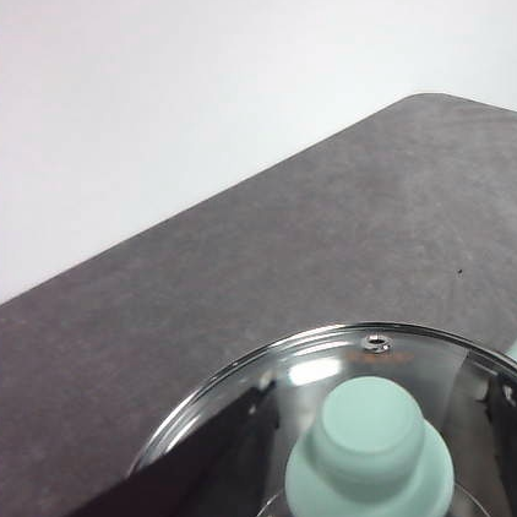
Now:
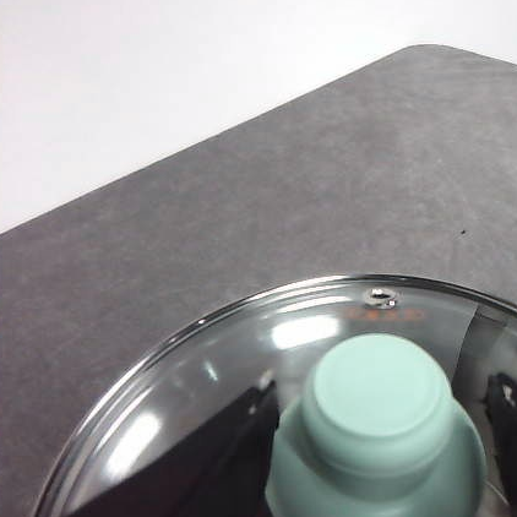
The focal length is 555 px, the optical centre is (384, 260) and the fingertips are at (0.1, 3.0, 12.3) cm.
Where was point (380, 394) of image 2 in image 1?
[371, 422]
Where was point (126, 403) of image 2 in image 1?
[176, 431]
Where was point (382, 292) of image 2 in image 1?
[378, 338]
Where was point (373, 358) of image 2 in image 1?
[365, 395]
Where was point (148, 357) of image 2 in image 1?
[194, 393]
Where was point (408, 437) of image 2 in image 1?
[391, 454]
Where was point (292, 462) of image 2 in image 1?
[307, 474]
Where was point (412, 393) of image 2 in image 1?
[393, 421]
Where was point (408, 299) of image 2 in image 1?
[399, 343]
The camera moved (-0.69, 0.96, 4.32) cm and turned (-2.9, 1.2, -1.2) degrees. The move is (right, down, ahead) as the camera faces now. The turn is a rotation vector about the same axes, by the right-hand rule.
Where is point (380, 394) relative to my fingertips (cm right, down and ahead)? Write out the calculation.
In image 1: (371, 422)
Lens distortion: small
With the camera's turn undone = (371, 422) rotated by (2.9, -1.2, 1.2) degrees = (357, 392)
Shift in x = 357 - 380 = -23 px
Pixels from centre = 357 - 384 = -27 px
Depth = (focal length * move right - pixels from centre * move ahead) / shift = (555 * (-0.69) - (-27) * 4.32) / (-23) = (-382.95 - (-116.64)) / (-23) = -266.31 / (-23) = 11.6 cm
Right of the camera = (x - centre x) * depth / focal length = (380 - 384) * 11.6 / 555 = -0.1 cm
Down from the camera = (y - centre y) * depth / focal length = (394 - 260) * 11.6 / 555 = 2.8 cm
From the fingertips = (right, down, depth) - fingertips = (-0.1, 2.8, 11.6) - (0.1, 3.0, 12.3) = (-0.2, -0.2, -0.7) cm
If I closed now, would that point be between the fingertips? yes
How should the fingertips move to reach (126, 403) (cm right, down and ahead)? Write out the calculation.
In image 1: (176, 431)
Lens distortion: small
With the camera's turn undone = (176, 431) rotated by (2.9, -1.2, 1.2) degrees = (162, 397)
Shift in x = 162 - 126 = 36 px
Pixels from centre = 162 - 384 = -222 px
Depth = (focal length * move right - pixels from centre * move ahead) / shift = (555 * (-0.69) - (-222) * 4.32) / 36 = (-382.95 - (-959.04)) / 36 = 576.09 / 36 = 16.0 cm
Right of the camera = (x - centre x) * depth / focal length = (126 - 384) * 16.0 / 555 = -7.4 cm
Down from the camera = (y - centre y) * depth / focal length = (403 - 260) * 16.0 / 555 = 4.1 cm
From the fingertips = (right, down, depth) - fingertips = (-7.4, 4.1, 16.0) - (0.1, 3.0, 12.3) = (-7.5, 1.1, 3.7) cm
If I closed now, would that point be between the fingertips? no
